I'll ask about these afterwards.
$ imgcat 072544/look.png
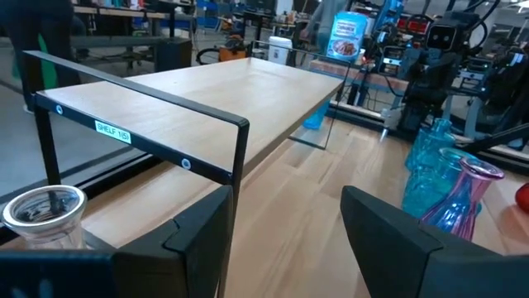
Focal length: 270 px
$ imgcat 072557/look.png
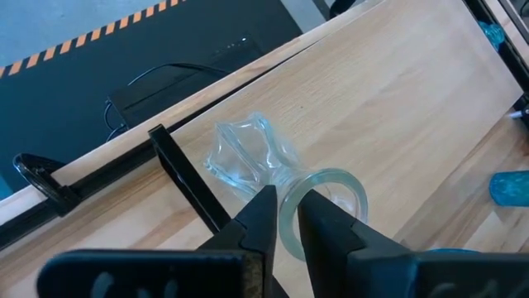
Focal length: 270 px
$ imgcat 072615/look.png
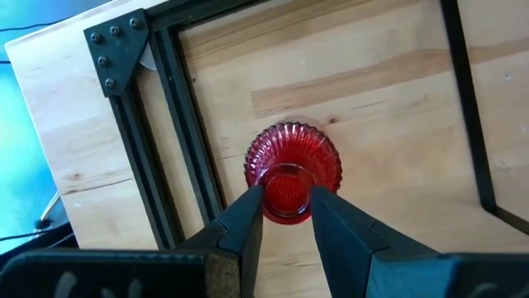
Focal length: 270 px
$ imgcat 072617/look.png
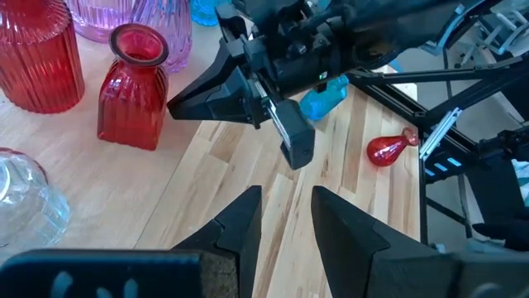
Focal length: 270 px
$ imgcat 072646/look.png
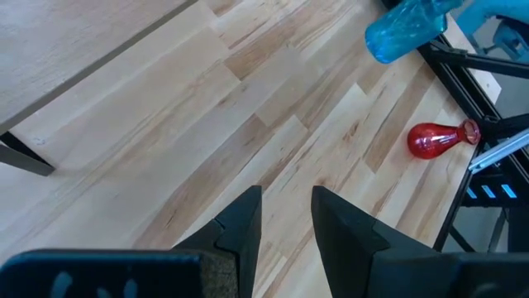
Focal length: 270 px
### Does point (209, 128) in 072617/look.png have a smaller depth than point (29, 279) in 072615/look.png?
no

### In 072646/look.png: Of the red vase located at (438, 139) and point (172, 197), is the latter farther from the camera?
no

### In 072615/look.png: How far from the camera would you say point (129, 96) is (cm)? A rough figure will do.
24 centimetres

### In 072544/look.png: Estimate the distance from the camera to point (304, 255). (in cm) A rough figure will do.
30 centimetres

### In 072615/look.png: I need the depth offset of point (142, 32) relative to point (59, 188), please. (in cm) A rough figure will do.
-7 centimetres

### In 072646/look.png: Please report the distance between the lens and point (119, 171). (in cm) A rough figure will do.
30 centimetres

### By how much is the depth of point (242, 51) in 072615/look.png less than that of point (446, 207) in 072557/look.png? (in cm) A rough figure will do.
23 centimetres

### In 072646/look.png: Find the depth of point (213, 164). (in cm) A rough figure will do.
35 centimetres

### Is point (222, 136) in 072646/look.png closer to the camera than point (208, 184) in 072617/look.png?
yes

